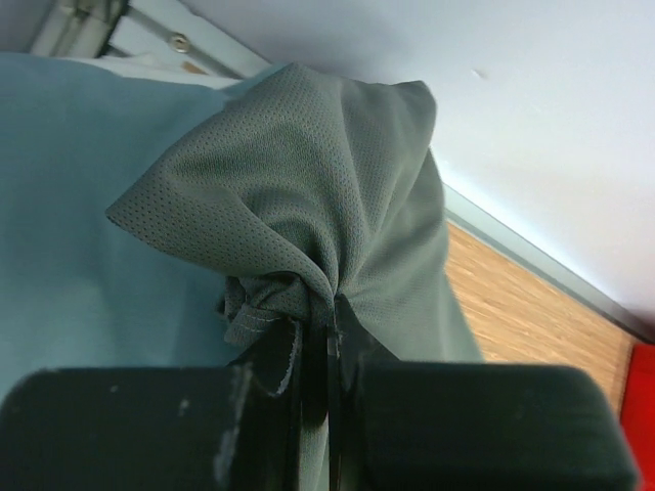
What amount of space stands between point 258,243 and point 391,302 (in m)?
0.087

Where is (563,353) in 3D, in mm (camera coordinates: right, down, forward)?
(296, 133, 501)

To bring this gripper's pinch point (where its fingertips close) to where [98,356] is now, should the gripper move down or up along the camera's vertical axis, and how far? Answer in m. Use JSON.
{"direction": "down", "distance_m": 0.022}

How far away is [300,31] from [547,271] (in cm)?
39.5

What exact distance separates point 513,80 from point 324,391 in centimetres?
21.0

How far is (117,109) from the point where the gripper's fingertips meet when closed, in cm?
10.9

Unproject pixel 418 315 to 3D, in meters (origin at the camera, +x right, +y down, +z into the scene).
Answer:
(0.042, 0.032, 0.188)

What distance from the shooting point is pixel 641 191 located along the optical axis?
290 mm

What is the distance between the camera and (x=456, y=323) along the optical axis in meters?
0.229

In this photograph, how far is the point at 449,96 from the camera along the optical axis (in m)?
0.262

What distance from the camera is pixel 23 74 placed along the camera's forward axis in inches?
5.79

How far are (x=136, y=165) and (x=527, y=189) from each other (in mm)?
314

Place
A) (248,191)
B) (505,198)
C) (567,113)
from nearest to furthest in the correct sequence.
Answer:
(248,191)
(567,113)
(505,198)

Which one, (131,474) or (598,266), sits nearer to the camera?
(131,474)

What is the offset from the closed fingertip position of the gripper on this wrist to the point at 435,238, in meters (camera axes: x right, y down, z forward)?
(0.052, -0.022, 0.034)

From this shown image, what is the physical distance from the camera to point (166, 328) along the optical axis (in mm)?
148

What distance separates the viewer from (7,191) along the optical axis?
0.139 meters

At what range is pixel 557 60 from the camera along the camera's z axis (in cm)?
20.4

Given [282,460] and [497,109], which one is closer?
[282,460]

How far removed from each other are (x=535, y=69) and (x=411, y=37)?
0.227ft

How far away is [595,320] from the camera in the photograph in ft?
1.765

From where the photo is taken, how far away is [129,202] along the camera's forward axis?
0.093 m

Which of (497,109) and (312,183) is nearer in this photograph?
(312,183)

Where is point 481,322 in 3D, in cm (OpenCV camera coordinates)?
(15.9, 7.8, 41.7)

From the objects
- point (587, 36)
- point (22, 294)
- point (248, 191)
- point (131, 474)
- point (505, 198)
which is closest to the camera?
point (131, 474)

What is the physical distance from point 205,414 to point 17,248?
14.7 centimetres

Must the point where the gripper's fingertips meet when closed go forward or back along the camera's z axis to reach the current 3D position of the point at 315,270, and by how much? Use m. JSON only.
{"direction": "back", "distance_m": 0.040}
